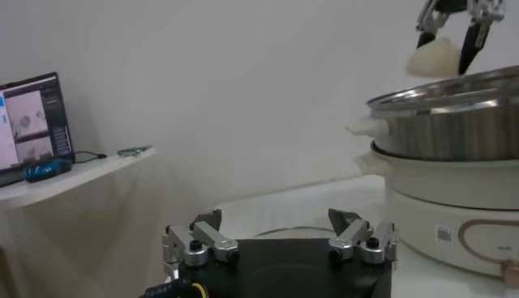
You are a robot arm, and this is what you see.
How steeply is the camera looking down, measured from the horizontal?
about 10 degrees
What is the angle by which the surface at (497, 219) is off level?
about 83 degrees
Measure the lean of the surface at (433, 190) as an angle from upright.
about 5 degrees
